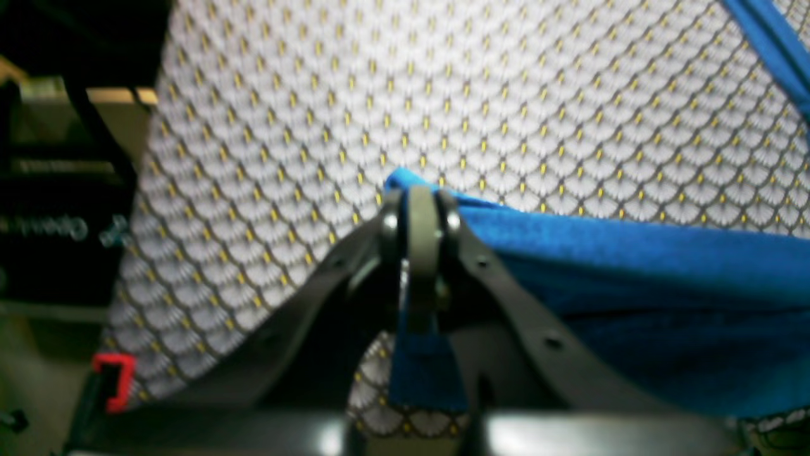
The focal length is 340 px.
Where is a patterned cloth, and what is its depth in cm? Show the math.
Pixel: (580, 108)
Endpoints: (135, 209), (755, 54)
Apparent span = √((755 - 135)² + (209 - 54)²) = 639 px
Real span ≈ 64.5 cm
Distance = focal length × real span / apparent span = 340 × 64.5 / 639 = 34.3 cm
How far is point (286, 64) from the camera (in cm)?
34.6
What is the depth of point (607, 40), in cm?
35.8
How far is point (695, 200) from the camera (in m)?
0.330
